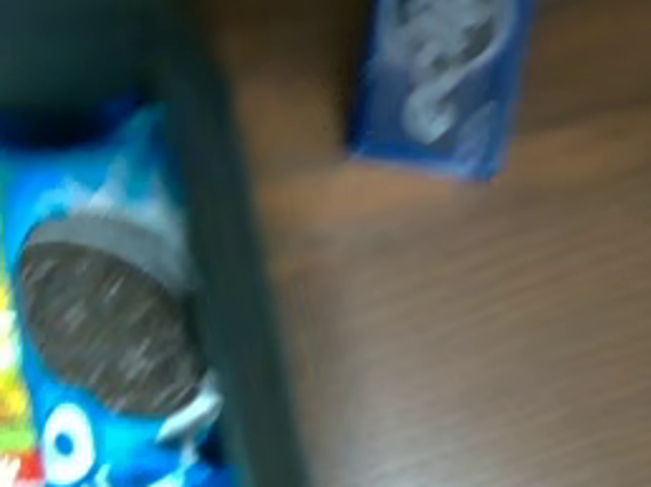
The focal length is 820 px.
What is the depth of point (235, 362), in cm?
15.0
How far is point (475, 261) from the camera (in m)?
0.226
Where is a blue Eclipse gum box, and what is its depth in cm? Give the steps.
Location: (452, 16)
Edge pixels: (375, 14), (526, 43)
Apparent size = √((526 − 375)² + (43 − 14)²) = 154 px
Actual size ≈ 3.7 cm
Distance from the camera = focal length × actual size / apparent size = 820 × 3.7 / 154 = 19.7 cm
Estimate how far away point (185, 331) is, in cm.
17.7
